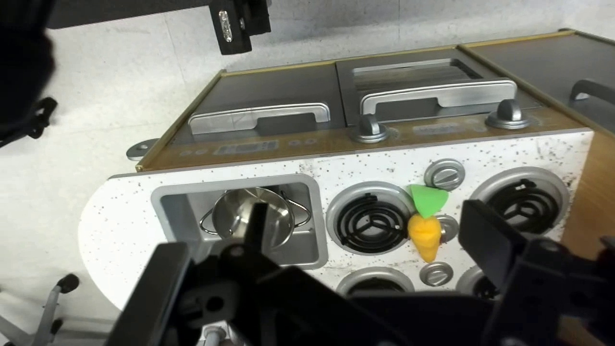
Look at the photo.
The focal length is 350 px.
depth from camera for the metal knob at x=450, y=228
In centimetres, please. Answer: 53.2
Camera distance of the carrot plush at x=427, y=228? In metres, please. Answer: 0.506
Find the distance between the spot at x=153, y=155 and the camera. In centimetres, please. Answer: 55.5
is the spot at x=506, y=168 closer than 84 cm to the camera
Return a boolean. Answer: true
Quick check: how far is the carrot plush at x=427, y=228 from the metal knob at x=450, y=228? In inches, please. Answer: 2.0
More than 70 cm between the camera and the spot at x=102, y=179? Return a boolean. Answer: true
